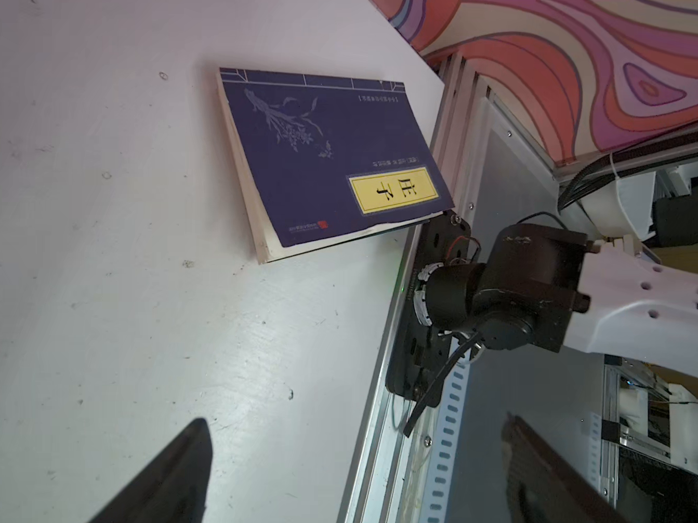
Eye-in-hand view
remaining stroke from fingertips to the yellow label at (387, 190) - 0.219 metres
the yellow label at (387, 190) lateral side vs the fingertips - right
